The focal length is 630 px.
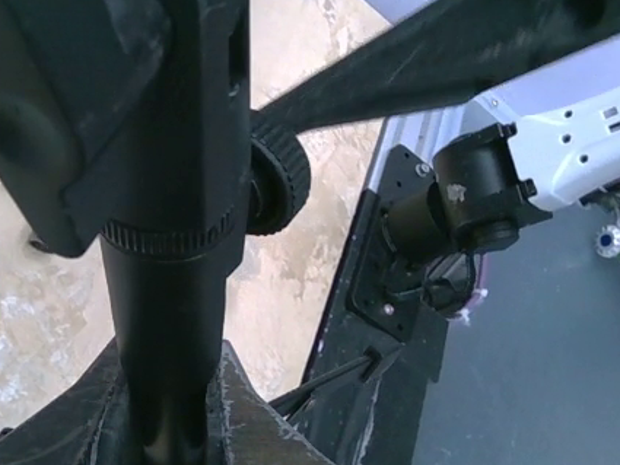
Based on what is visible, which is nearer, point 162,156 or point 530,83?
point 162,156

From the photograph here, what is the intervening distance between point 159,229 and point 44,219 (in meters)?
0.016

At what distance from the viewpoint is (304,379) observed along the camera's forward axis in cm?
48.9

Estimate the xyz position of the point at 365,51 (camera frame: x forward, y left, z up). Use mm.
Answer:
(128, -10, 36)

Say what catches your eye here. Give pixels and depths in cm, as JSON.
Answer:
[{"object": "stand", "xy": [165, 284], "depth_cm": 8.3}]

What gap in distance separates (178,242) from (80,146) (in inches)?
1.00

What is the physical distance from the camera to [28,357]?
0.362 m

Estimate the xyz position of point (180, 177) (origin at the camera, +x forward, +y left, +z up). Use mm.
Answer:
(71, 15, 6)

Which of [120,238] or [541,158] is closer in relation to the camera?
[120,238]

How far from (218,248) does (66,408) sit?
0.118 feet

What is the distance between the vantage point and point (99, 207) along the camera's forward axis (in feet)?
0.226

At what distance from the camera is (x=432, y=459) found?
1.755 feet

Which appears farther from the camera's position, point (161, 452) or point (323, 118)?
point (323, 118)

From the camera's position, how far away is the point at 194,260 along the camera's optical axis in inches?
3.19

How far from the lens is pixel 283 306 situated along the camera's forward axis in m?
0.503

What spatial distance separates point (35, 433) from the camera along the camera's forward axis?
0.081 m

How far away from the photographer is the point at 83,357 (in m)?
0.385

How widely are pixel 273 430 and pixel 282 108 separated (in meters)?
0.071
